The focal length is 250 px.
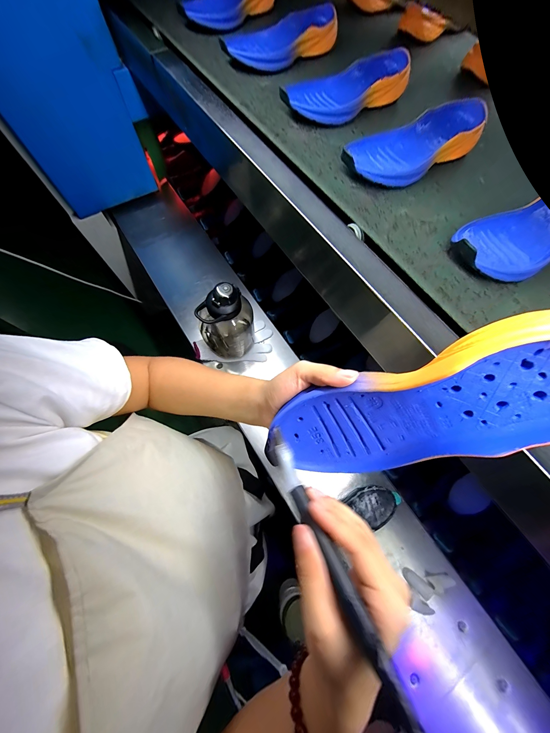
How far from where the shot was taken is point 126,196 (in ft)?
2.97

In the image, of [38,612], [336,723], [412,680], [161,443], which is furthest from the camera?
[412,680]

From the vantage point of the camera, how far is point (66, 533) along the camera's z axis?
0.15 metres

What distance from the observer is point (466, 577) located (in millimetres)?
614

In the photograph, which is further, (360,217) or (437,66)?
(437,66)

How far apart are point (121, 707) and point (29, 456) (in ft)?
0.47

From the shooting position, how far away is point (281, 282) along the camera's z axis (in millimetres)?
852

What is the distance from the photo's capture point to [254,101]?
45.6cm

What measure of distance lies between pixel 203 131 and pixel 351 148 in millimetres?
302

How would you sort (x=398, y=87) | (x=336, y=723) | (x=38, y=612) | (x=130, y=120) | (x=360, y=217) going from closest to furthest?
(x=38, y=612), (x=336, y=723), (x=360, y=217), (x=398, y=87), (x=130, y=120)

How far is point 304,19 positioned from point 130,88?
0.48 m

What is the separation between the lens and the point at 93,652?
0.14m

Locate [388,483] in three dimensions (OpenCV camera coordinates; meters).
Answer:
(0.283, 0.292, 0.629)

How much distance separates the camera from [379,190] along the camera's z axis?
0.38 metres

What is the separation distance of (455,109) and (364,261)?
338 millimetres

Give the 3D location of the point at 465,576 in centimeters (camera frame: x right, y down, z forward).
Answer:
(46.7, 51.4, 61.6)

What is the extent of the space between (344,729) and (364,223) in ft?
1.55

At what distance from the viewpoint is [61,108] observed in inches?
23.82

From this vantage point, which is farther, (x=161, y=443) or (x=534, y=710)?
(x=534, y=710)

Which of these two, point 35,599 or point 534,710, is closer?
point 35,599

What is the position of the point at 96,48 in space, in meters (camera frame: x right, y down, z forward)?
(-0.408, -0.726, 0.575)

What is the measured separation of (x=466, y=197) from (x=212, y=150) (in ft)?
1.56

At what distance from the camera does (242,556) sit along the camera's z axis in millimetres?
294
